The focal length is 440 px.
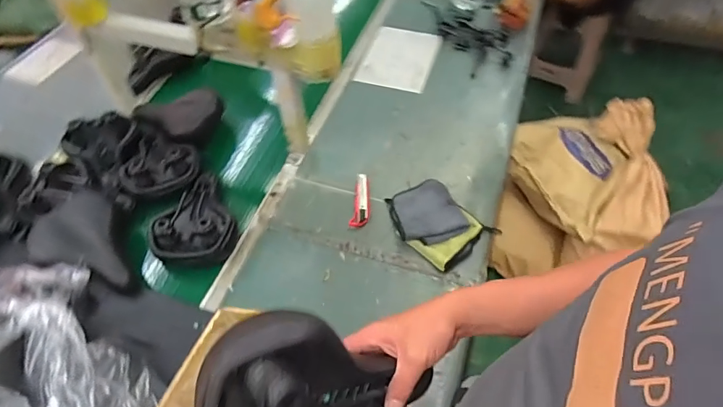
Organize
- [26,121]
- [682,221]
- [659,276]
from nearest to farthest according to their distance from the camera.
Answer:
1. [659,276]
2. [682,221]
3. [26,121]

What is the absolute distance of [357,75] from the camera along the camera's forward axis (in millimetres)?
1372

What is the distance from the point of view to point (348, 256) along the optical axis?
0.97 metres

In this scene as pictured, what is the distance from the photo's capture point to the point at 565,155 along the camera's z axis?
1.47m

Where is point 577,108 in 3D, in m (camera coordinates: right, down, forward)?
(1.161, -0.512, 2.356)

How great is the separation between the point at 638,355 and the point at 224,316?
555 mm

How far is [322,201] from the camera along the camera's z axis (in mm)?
1055

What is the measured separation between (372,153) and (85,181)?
0.69 meters

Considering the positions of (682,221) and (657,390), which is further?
(682,221)

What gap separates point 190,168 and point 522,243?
115.5 centimetres

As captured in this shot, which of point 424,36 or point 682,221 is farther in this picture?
point 424,36

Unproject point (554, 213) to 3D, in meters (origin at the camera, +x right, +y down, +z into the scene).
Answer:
(0.676, 0.034, 1.536)

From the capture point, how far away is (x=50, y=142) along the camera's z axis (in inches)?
46.48

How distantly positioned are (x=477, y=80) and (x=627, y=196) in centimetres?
67.1

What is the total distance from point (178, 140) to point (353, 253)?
20.96 inches

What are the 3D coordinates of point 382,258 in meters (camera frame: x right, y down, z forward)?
(0.045, 0.120, 0.963)

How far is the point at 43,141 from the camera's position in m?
1.16

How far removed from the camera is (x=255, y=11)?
0.81 m

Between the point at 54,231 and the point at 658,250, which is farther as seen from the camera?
the point at 54,231

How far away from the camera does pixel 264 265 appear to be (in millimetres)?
951

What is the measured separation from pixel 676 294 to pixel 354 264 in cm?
74.5

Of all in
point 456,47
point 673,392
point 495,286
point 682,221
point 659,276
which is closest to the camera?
point 673,392

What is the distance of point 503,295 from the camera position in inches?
19.12
